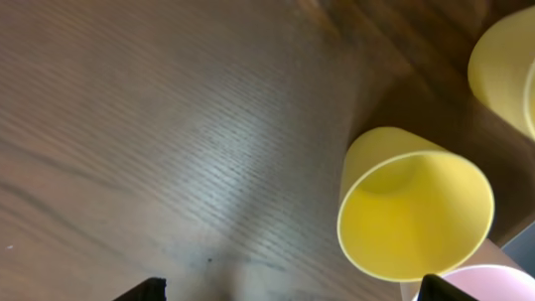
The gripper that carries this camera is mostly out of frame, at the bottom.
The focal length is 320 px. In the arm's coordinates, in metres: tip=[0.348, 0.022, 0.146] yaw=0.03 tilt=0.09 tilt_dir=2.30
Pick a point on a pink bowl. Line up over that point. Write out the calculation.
Pink bowl: pixel (497, 284)
Going straight down, the gripper lands at: (296, 146)
Gap right in the image: about 0.118 m
Gap up in the image: about -0.056 m
Image right, in the arm's axes = (cos(yaw), sin(yaw)) = (cos(0.03), sin(0.03)) = (1.000, 0.030)
Image up, in the arm's axes = (-sin(yaw), cos(yaw)) = (-0.030, 1.000)
Move = gap right * image right + gap up * image up = 0.118 * (1.000, 0.030) + (-0.056) * (-0.030, 1.000) = (0.120, -0.052) m
Target = tip + move = (0.348, 0.022) + (0.120, -0.052) = (0.468, -0.030) m
Distance to move = sqrt(0.120^2 + (-0.052)^2) = 0.131 m
Lined up to begin with (within 0.02 m)? 0.131 >= 0.02, so no
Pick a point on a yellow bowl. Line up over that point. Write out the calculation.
Yellow bowl: pixel (416, 213)
Going straight down, the gripper lands at: (296, 146)
Gap right in the image: about 0.081 m
Gap up in the image: about -0.032 m
Image right, in the arm's axes = (cos(yaw), sin(yaw)) = (cos(0.03), sin(0.03)) = (1.000, 0.030)
Image up, in the arm's axes = (-sin(yaw), cos(yaw)) = (-0.030, 1.000)
Move = gap right * image right + gap up * image up = 0.081 * (1.000, 0.030) + (-0.032) * (-0.030, 1.000) = (0.082, -0.030) m
Target = tip + move = (0.348, 0.022) + (0.082, -0.030) = (0.430, -0.008) m
Distance to move = sqrt(0.082^2 + (-0.030)^2) = 0.087 m
Lined up to begin with (within 0.02 m)? 0.087 >= 0.02, so no
